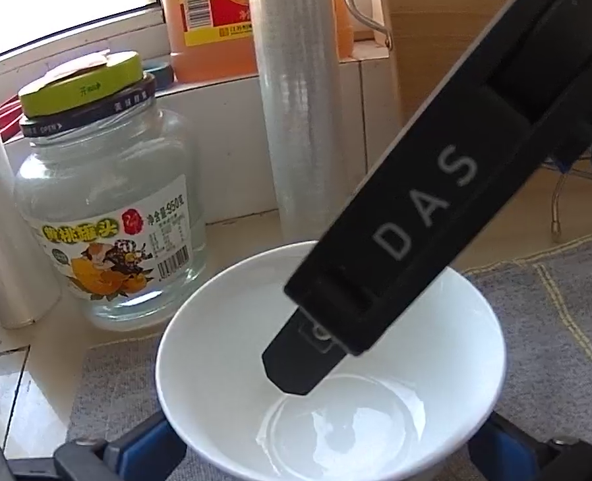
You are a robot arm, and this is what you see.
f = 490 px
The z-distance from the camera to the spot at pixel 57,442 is 211 mm.
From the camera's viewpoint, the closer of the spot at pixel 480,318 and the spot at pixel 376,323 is the spot at pixel 376,323.
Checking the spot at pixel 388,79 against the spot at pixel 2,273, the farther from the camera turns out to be the spot at pixel 388,79.
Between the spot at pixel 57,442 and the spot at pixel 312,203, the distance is 198 mm.
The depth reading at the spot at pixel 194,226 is 286 mm.
